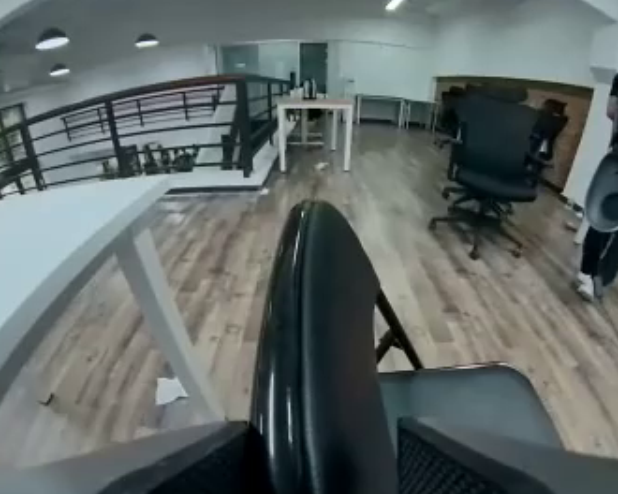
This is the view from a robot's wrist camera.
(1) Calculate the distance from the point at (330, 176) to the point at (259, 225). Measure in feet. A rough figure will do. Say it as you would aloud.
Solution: Four feet.
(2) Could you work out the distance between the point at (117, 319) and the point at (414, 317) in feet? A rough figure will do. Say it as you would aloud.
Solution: Five feet.
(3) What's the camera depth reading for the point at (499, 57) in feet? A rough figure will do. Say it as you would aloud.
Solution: Thirteen feet.
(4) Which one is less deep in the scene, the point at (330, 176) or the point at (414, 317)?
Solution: The point at (414, 317).
